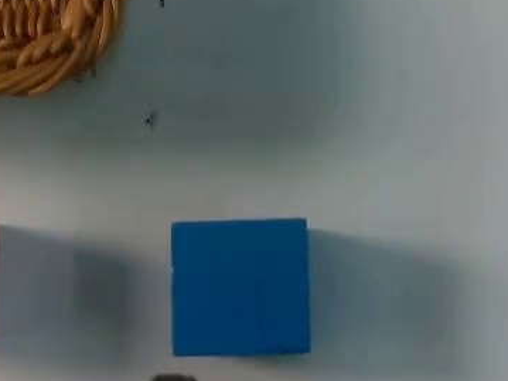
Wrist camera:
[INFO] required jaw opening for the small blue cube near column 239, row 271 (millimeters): 49
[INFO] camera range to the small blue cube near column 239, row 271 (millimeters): 309
